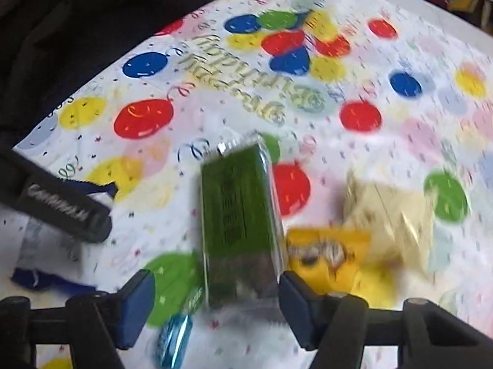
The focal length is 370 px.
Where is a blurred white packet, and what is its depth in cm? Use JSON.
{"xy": [47, 246], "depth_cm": 23.5}
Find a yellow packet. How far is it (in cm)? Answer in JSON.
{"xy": [326, 251], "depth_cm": 20.8}
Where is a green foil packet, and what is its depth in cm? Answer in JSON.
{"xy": [241, 231], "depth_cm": 21.0}
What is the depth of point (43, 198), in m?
0.128
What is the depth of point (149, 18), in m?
0.441
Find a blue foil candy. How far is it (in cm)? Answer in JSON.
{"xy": [174, 338], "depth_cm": 19.8}
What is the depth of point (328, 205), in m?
0.260
